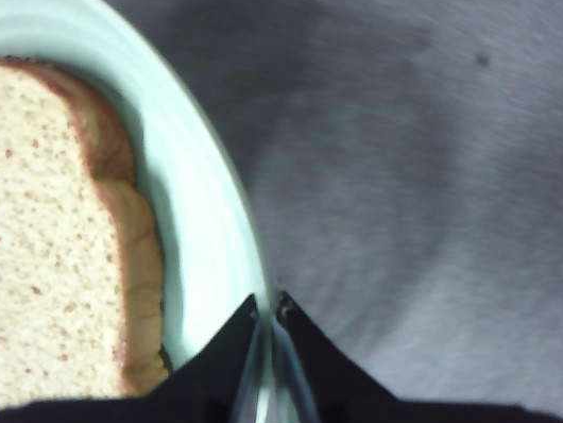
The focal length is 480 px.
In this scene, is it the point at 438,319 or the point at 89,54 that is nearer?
the point at 89,54

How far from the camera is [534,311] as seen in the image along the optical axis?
179 millimetres

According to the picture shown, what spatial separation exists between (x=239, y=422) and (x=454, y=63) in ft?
0.528

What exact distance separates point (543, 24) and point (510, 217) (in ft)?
0.236

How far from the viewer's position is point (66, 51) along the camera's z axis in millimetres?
158

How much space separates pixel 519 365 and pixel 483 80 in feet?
0.355

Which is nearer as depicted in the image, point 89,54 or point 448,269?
point 89,54

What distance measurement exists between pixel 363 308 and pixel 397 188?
0.170ft

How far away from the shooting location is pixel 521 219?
182 millimetres

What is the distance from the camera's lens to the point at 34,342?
0.536ft

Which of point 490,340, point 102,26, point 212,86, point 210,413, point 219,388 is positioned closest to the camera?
point 210,413

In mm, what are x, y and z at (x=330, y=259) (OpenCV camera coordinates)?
(21, 21, 205)

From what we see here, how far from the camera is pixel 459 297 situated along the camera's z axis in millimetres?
188

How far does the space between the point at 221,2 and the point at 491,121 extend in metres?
0.130

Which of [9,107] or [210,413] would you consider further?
[9,107]

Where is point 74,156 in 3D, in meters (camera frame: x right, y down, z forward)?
(-0.064, -0.017, 0.147)

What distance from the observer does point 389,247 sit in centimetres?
19.7

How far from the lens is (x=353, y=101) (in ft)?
0.663

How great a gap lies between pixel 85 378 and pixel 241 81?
5.42 inches

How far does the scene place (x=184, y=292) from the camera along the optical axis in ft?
0.540

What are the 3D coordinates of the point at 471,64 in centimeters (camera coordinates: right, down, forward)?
(7.3, -5.7, 18.9)

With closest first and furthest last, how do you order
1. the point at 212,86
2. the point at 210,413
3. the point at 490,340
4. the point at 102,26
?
the point at 210,413
the point at 102,26
the point at 490,340
the point at 212,86

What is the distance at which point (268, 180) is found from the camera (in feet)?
0.700
